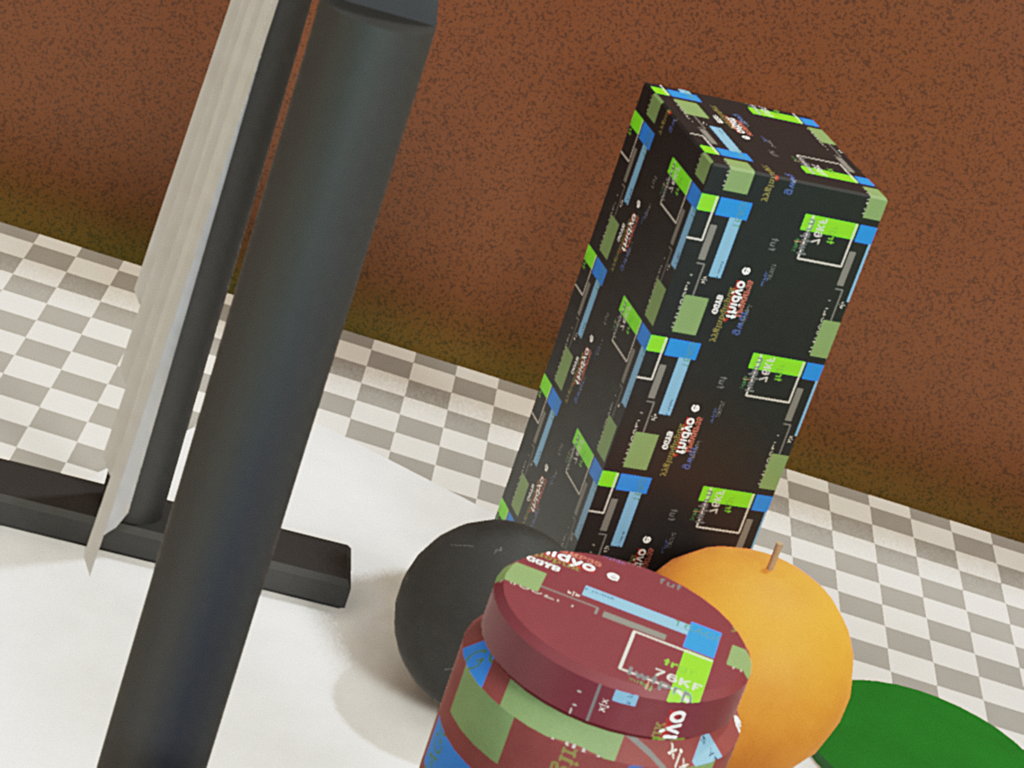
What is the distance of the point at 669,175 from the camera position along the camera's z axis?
93.1 cm

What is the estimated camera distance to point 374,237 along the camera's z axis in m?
1.230

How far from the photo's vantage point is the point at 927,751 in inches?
39.27

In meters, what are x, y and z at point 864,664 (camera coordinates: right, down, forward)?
(0.135, 0.107, 1.059)

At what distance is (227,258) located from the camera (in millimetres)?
917

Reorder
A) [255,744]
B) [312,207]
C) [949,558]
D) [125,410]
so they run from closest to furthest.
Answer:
[312,207] → [125,410] → [255,744] → [949,558]

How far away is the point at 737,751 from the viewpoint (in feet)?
2.978

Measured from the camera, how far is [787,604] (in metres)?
0.910

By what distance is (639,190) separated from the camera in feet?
3.126

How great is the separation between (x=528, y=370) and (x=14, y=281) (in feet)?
0.794

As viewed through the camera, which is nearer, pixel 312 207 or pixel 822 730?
pixel 312 207

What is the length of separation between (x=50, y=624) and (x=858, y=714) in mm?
299

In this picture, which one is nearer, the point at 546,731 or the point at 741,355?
the point at 546,731

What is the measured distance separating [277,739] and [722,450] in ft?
0.618

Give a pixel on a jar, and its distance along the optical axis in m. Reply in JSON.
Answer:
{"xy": [591, 673], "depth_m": 0.693}

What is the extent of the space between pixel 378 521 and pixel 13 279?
0.682 feet

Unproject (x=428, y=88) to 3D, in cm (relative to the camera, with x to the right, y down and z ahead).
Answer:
(-3.6, -12.8, 120.2)

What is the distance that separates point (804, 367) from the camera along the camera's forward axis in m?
0.947
